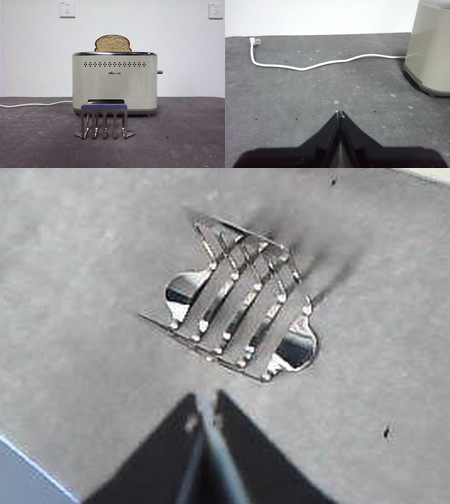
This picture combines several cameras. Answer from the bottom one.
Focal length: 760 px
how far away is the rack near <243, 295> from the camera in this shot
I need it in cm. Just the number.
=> 47.9
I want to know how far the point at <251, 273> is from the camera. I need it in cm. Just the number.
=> 48.2
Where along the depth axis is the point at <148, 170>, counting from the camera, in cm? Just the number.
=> 54.6
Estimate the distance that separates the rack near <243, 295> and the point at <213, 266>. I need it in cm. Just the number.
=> 3.1
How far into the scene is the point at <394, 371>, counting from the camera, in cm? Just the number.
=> 42.6
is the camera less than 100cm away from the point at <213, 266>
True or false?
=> true
